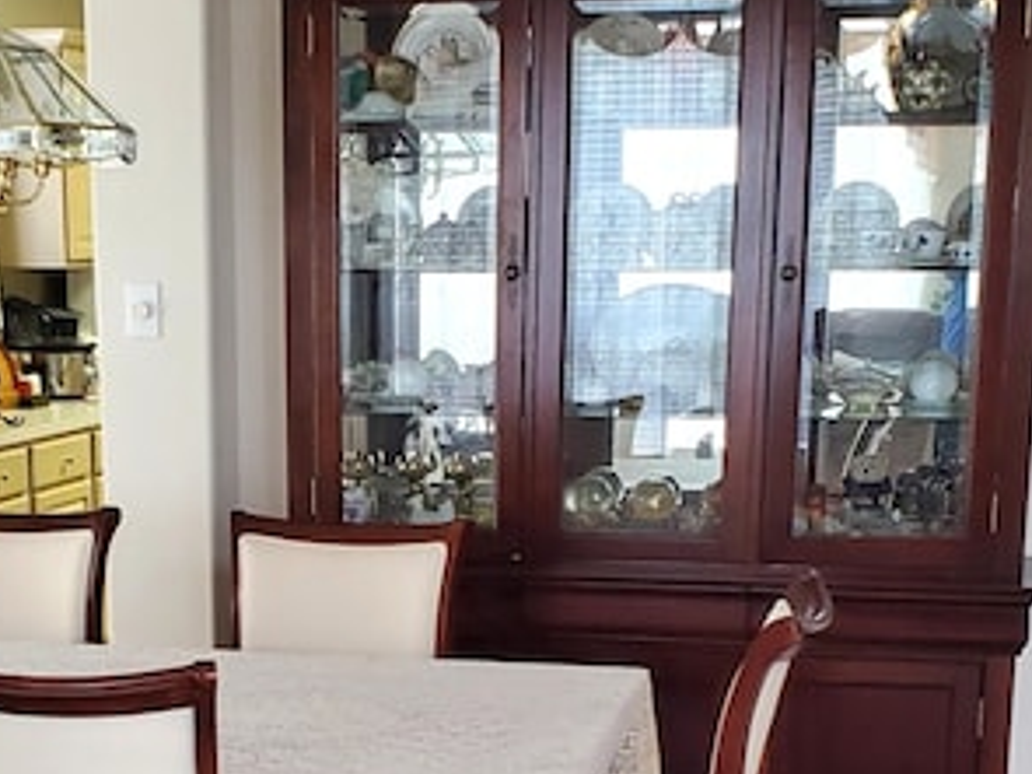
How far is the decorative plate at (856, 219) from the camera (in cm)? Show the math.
Opposite edges: (860, 180), (860, 268)
True span ≈ 18.3 cm
Apparent span = 268 - 180 = 88 px
Focal length ≈ 1600 px
Depth = focal length × true span / apparent span = 1600 × 18.3 / 88 = 332.7 cm
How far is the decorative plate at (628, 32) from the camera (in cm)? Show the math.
Opposite edges: (582, 35), (666, 35)
True span ≈ 17.6 cm
Apparent span = 666 - 582 = 84 px
Depth = focal length × true span / apparent span = 1600 × 17.6 / 84 = 335.2 cm
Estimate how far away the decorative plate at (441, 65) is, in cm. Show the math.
Opposite edges: (446, 4), (446, 112)
True span ≈ 23.4 cm
Apparent span = 112 - 4 = 108 px
Depth = focal length × true span / apparent span = 1600 × 23.4 / 108 = 346.7 cm
